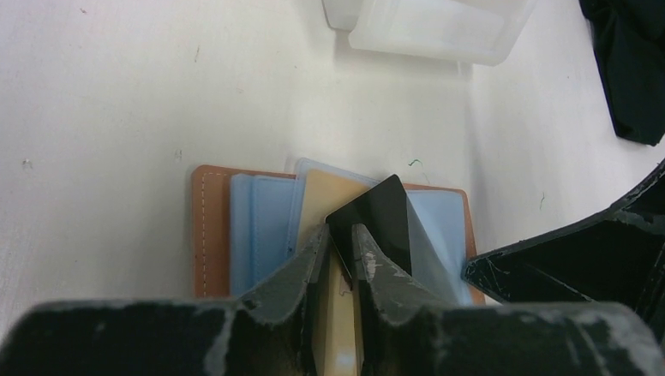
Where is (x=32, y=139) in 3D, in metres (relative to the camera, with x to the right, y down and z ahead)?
(-0.092, -0.015, 0.116)

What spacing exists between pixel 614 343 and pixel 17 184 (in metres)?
0.144

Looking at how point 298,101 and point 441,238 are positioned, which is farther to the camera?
point 441,238

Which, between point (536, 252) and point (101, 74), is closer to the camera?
point (101, 74)

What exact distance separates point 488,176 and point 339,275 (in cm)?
14.3

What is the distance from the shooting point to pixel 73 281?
11.4 cm

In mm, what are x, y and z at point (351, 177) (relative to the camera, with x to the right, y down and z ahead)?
(9, -5, 177)

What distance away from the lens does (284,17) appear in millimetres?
179

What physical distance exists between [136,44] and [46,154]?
0.051 m

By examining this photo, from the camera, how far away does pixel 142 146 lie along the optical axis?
13.3 cm

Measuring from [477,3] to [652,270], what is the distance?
0.546 feet

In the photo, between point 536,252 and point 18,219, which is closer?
point 18,219

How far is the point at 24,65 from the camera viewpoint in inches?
4.70

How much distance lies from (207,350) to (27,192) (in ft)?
0.378

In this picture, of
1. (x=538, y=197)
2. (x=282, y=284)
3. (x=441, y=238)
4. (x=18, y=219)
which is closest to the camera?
(x=282, y=284)

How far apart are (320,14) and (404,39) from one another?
0.050 metres

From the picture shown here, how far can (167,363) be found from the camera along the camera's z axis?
0.101ft

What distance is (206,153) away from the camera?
145 millimetres

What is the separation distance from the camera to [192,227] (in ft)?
0.446

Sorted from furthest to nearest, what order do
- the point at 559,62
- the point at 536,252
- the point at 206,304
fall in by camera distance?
the point at 559,62 → the point at 536,252 → the point at 206,304

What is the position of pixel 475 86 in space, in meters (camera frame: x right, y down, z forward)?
(0.101, -0.072, 0.258)

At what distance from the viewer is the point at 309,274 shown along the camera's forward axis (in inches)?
3.68

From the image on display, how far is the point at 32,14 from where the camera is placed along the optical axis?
0.405 ft
